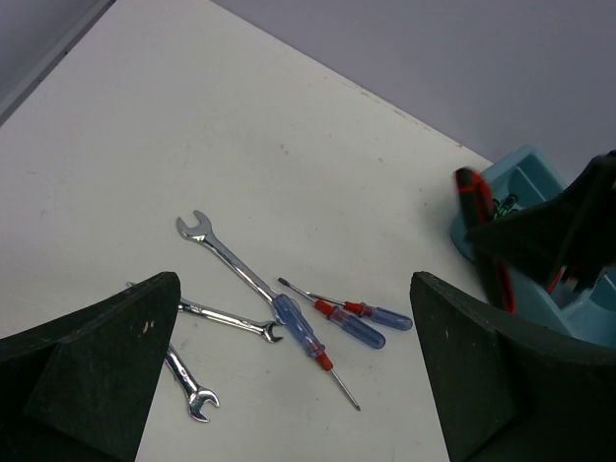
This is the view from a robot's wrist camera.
the spot at pixel (x=150, y=343) depth from viewpoint = 122mm
the spot at pixel (x=586, y=431) depth from viewpoint = 59mm
the spot at pixel (x=142, y=175) depth from viewpoint = 452mm
the spot at pixel (x=345, y=260) depth from viewpoint = 526mm
the spot at pixel (x=320, y=292) depth from viewpoint = 485mm
